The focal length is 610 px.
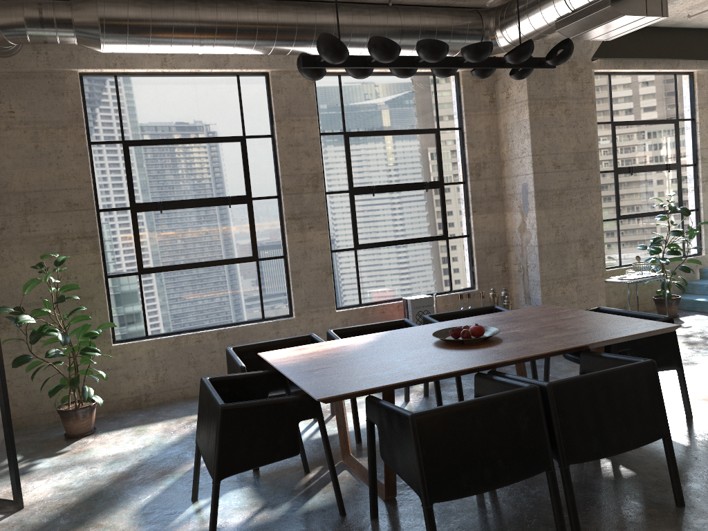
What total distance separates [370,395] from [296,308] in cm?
334

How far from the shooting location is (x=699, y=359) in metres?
5.71

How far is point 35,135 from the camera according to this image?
5447mm

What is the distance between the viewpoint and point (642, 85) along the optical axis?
8108 mm

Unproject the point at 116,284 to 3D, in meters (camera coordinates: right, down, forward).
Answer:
(-2.25, 0.18, 5.81)

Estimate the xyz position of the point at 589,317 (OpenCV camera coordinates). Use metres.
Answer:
(1.67, 0.36, 4.34)

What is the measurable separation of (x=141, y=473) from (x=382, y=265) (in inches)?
137

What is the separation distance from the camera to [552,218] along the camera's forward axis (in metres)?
6.87

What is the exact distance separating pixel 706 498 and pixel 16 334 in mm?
5370

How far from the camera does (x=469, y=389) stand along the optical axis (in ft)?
17.8

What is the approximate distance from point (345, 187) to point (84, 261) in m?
2.71

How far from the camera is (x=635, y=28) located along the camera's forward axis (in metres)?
5.45

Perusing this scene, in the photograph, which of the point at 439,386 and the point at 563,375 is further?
the point at 563,375

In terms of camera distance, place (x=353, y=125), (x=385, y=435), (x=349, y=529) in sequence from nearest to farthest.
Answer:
(x=385, y=435), (x=349, y=529), (x=353, y=125)

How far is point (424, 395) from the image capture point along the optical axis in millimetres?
5325

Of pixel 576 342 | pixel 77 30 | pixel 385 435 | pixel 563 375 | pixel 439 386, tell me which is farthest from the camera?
pixel 563 375

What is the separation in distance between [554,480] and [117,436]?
3.62m

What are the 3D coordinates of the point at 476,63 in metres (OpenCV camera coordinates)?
(0.79, -1.30, 3.95)

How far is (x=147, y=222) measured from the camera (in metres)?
5.90

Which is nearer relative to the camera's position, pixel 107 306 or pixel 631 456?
pixel 631 456

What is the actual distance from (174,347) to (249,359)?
168 centimetres

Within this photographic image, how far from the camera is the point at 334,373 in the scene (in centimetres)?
343

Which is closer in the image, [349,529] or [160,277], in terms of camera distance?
[349,529]
